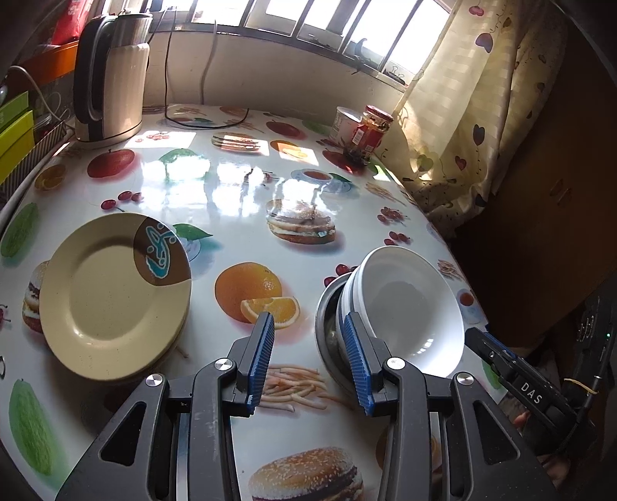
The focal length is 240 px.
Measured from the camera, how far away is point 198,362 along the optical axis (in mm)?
159

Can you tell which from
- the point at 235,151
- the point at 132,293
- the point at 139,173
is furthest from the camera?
the point at 235,151

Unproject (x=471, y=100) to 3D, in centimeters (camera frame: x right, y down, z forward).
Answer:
(49.2, -47.3, 45.7)

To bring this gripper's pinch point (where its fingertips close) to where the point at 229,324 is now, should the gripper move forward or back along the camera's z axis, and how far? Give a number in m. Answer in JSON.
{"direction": "forward", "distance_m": 0.058}

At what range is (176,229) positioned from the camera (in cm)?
22.6

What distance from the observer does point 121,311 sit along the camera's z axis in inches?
5.29

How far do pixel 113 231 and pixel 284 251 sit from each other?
18.1 cm

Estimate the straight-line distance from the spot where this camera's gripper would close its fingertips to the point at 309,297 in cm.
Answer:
10.4

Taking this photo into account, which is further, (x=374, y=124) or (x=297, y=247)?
(x=374, y=124)

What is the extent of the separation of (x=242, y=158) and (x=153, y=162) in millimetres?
145

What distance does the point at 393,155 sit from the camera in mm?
614

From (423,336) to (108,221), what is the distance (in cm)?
29.1

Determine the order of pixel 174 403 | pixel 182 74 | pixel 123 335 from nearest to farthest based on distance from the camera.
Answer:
pixel 174 403, pixel 123 335, pixel 182 74

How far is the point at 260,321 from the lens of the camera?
10.9cm

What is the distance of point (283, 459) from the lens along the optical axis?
13.1 cm

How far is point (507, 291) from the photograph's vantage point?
739 millimetres

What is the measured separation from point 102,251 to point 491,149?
2.602 feet

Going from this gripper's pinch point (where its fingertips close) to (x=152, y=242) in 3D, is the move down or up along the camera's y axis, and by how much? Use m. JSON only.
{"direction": "up", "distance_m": 0.048}

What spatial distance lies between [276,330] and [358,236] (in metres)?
0.184

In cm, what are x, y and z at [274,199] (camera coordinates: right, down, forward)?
(-4.3, -8.1, 31.1)

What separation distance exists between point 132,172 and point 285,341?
0.983 ft

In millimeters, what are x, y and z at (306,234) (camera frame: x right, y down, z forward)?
(0, -30, 291)

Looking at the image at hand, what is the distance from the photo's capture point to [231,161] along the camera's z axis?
33.4cm

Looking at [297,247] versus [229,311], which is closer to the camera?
[229,311]

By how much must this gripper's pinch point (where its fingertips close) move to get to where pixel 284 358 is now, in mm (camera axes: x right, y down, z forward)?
(-19, 49, 57)

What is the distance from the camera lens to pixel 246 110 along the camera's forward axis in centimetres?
50.5

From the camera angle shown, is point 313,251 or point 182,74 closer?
point 313,251
